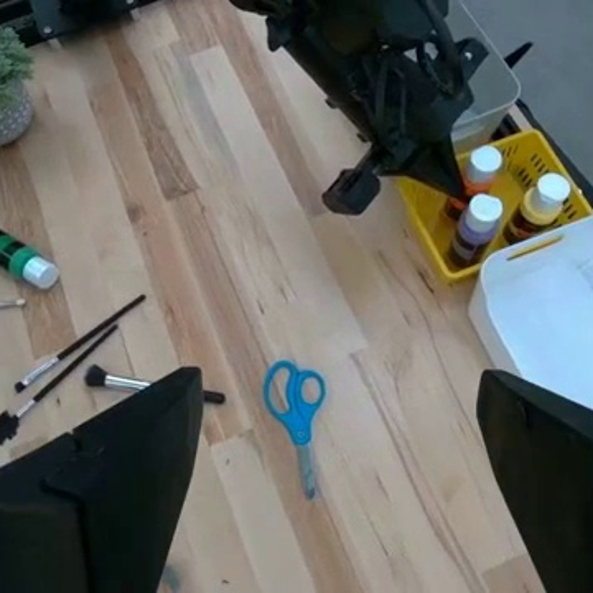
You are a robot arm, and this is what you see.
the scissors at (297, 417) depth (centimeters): 48.9
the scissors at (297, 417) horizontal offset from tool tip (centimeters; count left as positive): 0.7
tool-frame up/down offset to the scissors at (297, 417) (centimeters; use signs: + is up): -21.8
